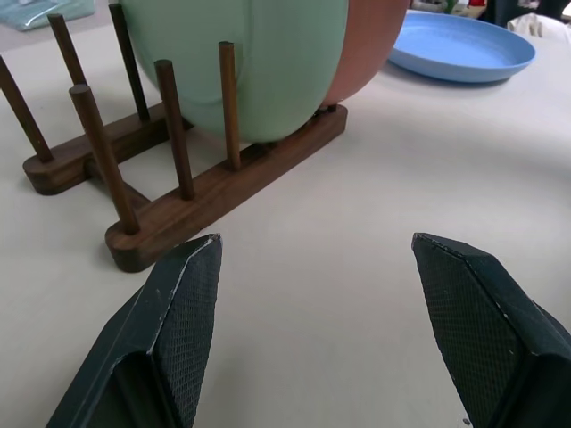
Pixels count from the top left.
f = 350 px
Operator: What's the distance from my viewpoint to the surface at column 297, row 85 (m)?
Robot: 0.18m or so.
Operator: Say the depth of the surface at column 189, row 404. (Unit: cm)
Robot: Around 7cm.
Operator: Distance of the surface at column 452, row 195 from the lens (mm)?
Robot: Depth: 245mm.
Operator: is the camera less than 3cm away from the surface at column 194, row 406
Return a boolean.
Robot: False
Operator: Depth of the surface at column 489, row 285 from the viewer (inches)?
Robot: It's 3in away.
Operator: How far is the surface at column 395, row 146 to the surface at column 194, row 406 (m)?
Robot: The distance is about 0.26m.
